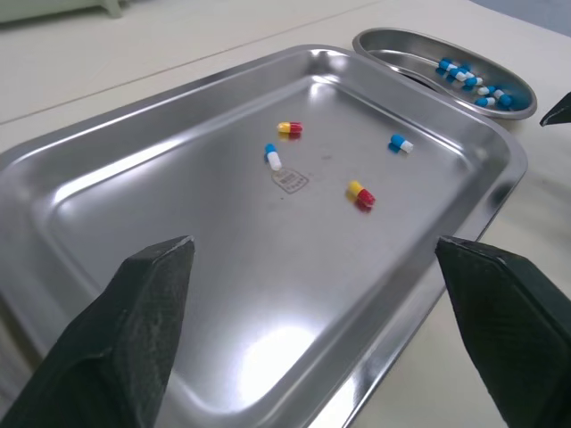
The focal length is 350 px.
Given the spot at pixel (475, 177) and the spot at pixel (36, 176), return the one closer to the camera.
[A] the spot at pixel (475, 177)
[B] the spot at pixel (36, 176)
B
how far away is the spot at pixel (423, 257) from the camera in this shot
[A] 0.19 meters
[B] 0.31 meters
A
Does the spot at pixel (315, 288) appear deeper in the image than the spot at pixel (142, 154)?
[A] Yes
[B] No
B
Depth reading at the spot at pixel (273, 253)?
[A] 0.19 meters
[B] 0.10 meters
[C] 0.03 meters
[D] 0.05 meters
A
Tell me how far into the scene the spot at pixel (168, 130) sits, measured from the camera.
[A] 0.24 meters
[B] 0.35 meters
A
